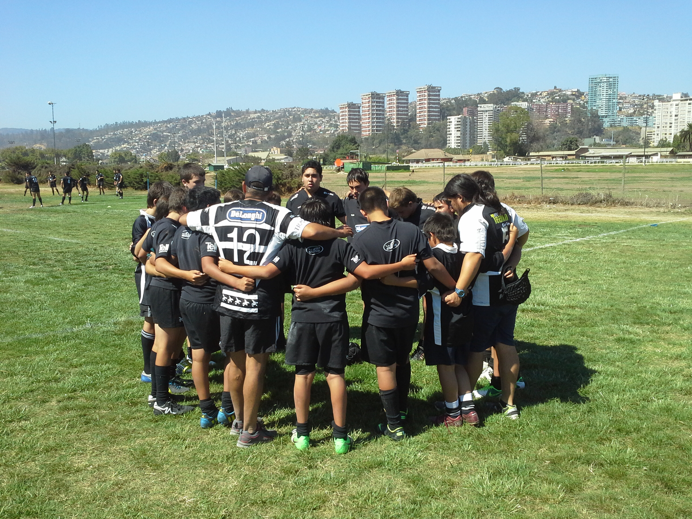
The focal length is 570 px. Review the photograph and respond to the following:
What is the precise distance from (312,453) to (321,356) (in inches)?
28.9

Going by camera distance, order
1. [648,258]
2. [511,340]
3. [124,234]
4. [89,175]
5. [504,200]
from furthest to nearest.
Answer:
[89,175] → [504,200] → [124,234] → [648,258] → [511,340]

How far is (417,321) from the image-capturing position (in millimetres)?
4316

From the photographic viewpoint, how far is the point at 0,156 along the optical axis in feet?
237

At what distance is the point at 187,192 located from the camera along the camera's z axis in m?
4.77

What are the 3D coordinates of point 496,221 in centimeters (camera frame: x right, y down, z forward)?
(122, -31, 462)

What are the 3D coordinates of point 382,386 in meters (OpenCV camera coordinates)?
(0.28, 0.97, 4.33)

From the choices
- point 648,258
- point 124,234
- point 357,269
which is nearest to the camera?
point 357,269

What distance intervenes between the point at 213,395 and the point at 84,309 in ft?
13.0

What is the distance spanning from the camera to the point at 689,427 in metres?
4.47

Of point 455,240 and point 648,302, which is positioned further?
point 648,302

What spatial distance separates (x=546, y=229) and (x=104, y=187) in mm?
37529

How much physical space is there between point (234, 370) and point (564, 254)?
33.9ft

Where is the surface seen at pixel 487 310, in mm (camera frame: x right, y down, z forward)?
(1164, 416, 4656)

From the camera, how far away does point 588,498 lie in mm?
3502

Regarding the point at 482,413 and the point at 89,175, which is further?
the point at 89,175

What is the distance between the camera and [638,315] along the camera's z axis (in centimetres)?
790

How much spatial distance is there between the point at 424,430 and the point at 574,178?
147ft

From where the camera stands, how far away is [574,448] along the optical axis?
164 inches

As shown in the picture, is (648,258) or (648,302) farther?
(648,258)

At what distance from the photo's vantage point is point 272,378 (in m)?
5.81

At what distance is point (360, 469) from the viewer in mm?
3914

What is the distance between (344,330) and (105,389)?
2764 millimetres
